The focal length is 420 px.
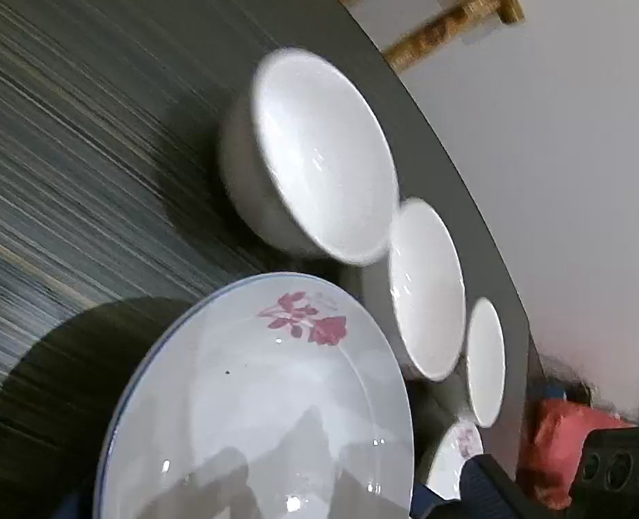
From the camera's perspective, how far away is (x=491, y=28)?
20.50 inches

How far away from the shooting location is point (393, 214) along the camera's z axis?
0.751ft

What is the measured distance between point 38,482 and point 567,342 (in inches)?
49.29

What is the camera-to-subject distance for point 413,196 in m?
0.402

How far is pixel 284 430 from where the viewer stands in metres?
0.138

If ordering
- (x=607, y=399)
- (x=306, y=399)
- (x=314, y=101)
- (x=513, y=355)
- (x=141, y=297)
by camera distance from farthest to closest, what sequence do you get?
(x=607, y=399), (x=513, y=355), (x=314, y=101), (x=141, y=297), (x=306, y=399)

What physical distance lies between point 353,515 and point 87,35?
0.252 meters

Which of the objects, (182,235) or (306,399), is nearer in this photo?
(306,399)

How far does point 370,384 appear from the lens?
155 mm

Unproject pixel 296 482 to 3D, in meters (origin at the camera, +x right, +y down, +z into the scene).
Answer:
(-0.007, 0.082, 0.140)

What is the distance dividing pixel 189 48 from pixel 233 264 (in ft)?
0.429

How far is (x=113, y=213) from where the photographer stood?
16.8 centimetres

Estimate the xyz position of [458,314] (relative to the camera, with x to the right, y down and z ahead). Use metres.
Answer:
(0.101, 0.037, 0.292)

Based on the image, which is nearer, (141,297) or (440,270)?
(141,297)

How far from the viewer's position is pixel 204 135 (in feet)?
0.710

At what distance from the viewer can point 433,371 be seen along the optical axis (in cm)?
25.6

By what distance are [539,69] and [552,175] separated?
0.215 meters

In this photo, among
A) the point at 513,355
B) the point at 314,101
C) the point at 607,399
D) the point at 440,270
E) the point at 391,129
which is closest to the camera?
the point at 314,101

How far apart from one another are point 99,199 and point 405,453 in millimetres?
168

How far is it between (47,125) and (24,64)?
3.5 cm

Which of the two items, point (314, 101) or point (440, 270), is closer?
point (314, 101)

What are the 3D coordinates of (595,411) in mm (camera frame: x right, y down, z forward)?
(850, 416, 1025)

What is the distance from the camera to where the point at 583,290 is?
2.867 feet
